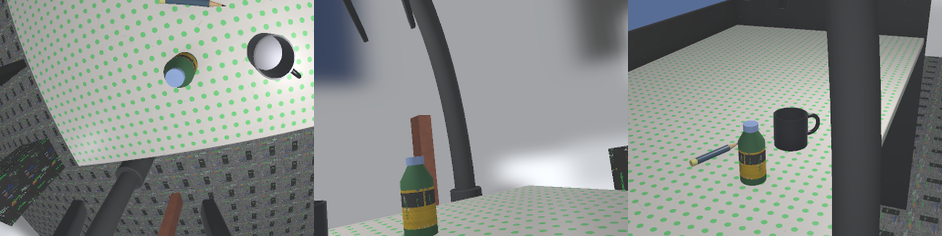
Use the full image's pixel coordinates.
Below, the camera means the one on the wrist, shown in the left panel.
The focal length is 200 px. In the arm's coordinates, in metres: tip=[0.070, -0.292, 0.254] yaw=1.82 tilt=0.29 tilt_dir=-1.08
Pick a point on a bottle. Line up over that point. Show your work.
Bottle: pixel (180, 69)
Going straight down, the gripper lands at: (195, 78)
Gap right in the picture ≈ -0.014 m
Gap up in the picture ≈ 0.043 m
Picture right, in the arm's axes = (cos(yaw), sin(yaw)) = (cos(1.82), sin(1.82)) = (-0.247, 0.969)
Picture up, in the arm's axes = (-sin(yaw), cos(yaw)) = (-0.969, -0.247)
Move = gap right × picture right + gap up × picture up = -0.014 × (-0.247, 0.969) + 0.043 × (-0.969, -0.247) = (-0.038, -0.024) m
Goal = tip + move = (0.070, -0.292) + (-0.038, -0.024) = (0.032, -0.316) m
Distance to move = √((-0.038)² + (-0.024)²) = 0.045 m
Lined up already (within 0.02 m)? 0.045 ≥ 0.02, so no
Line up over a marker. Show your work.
Marker: pixel (188, 2)
Going straight down, the gripper lands at: (195, 78)
Gap right in the picture ≈ -0.014 m
Gap up in the picture ≈ 0.161 m
Picture right, in the arm's axes = (cos(yaw), sin(yaw)) = (cos(1.82), sin(1.82)) = (-0.247, 0.969)
Picture up, in the arm's axes = (-sin(yaw), cos(yaw)) = (-0.969, -0.247)
Move = gap right × picture right + gap up × picture up = -0.014 × (-0.247, 0.969) + 0.161 × (-0.969, -0.247) = (-0.153, -0.053) m
Goal = tip + move = (0.070, -0.292) + (-0.153, -0.053) = (-0.083, -0.345) m
Distance to move = √((-0.153)² + (-0.053)²) = 0.162 m
Lined up already (within 0.02 m)? 0.162 ≥ 0.02, so no
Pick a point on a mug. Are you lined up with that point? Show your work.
Mug: pixel (272, 56)
Going straight down, the gripper lands at: (195, 78)
Gap right in the picture ≈ 0.163 m
Gap up in the picture ≈ 0.066 m
Picture right, in the arm's axes = (cos(yaw), sin(yaw)) = (cos(1.82), sin(1.82)) = (-0.247, 0.969)
Picture up, in the arm's axes = (-sin(yaw), cos(yaw)) = (-0.969, -0.247)
Move = gap right × picture right + gap up × picture up = 0.163 × (-0.247, 0.969) + 0.066 × (-0.969, -0.247) = (-0.104, 0.142) m
Goal = tip + move = (0.070, -0.292) + (-0.104, 0.142) = (-0.034, -0.150) m
Distance to move = √((-0.104)² + 0.142²) = 0.176 m
Lined up (within 0.02 m)? 0.176 ≥ 0.02, so no
